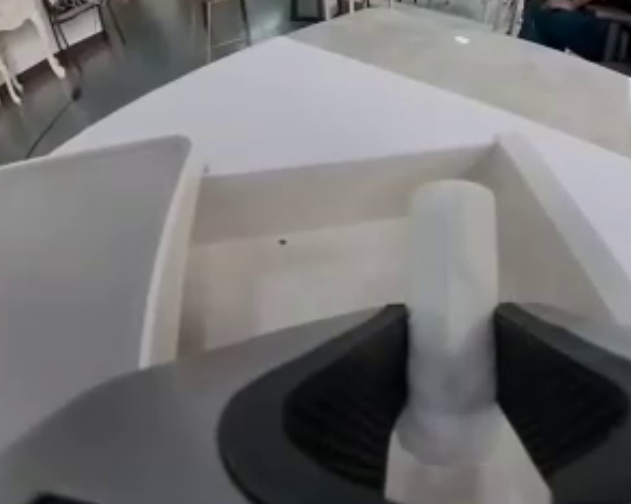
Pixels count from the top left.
Prompt: depth of pixel (x=606, y=176)
Give it in metres.
Response: 0.193 m

Prompt: depth check: pixel (x=353, y=76) beyond pixel (x=451, y=138)?
Response: yes

Prompt: How far is pixel (x=595, y=56) from me, looking through this camera? Give it in metres.
Response: 0.734 m

Prompt: Can you estimate how far pixel (x=417, y=78) is from pixel (x=595, y=56)? Give it in metres.
Response: 1.114 m

Prompt: Determine whether pixel (x=417, y=78) is located at a distance greater than 0.7 m from the camera.
Response: no

Prompt: Estimate the camera's range to pixel (x=378, y=108). Give it in metres.
Response: 0.296 m

Prompt: Pixel (x=299, y=151) is less than 0.66 m from camera, true?
Response: yes

Prompt: How far are pixel (x=606, y=176) and pixel (x=378, y=108) from each other? Give it in metres.
Response: 0.229 m

